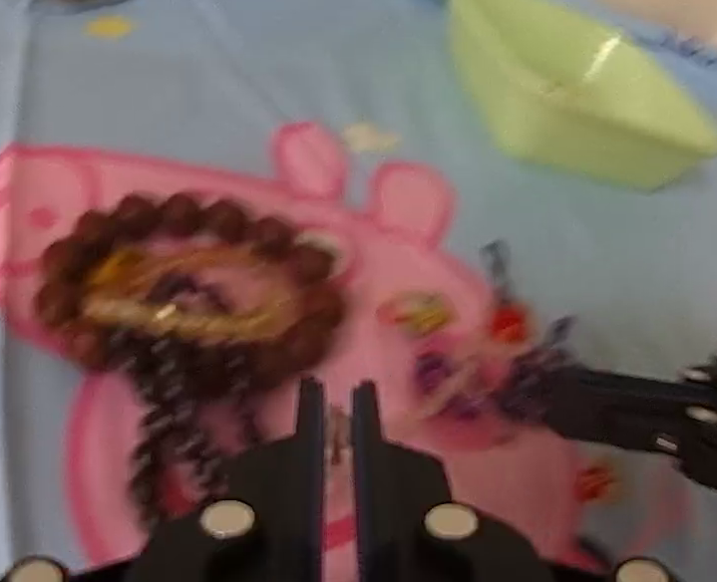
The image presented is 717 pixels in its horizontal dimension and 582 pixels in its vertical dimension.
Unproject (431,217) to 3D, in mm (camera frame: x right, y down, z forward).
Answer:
(33, -33, 278)

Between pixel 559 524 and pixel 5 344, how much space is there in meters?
0.192

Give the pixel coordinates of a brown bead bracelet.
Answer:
(185, 286)

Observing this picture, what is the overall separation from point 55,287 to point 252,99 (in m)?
0.156

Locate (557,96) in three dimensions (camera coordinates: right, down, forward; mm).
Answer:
(102, -98, 291)

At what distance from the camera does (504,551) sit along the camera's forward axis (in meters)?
0.075

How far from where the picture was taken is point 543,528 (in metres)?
0.192

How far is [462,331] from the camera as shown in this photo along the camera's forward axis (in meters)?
0.239

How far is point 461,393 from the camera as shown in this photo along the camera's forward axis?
8.60 inches

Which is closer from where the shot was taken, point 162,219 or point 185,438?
point 185,438

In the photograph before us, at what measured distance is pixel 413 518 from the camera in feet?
0.276

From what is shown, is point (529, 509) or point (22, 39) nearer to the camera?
point (529, 509)

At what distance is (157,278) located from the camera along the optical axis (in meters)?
0.192

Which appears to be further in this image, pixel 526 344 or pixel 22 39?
pixel 22 39

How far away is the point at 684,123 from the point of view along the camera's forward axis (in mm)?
375

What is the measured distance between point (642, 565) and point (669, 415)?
0.111 meters

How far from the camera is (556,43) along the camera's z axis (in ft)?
1.430

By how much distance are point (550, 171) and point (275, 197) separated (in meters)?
0.176

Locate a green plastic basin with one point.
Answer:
[584, 97]
